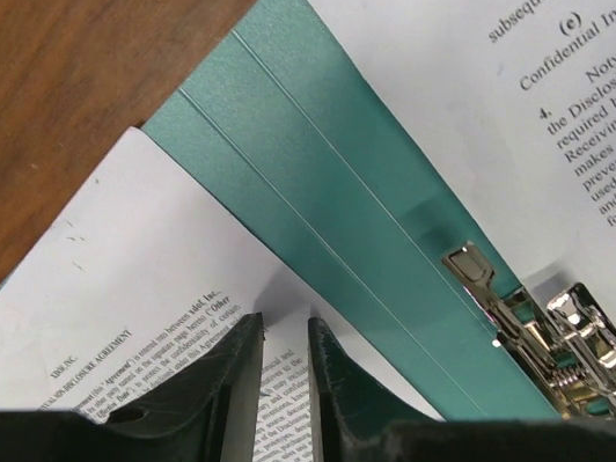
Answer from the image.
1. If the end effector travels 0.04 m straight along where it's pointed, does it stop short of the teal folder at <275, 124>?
nope
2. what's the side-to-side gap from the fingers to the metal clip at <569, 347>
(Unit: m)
right: 0.080 m
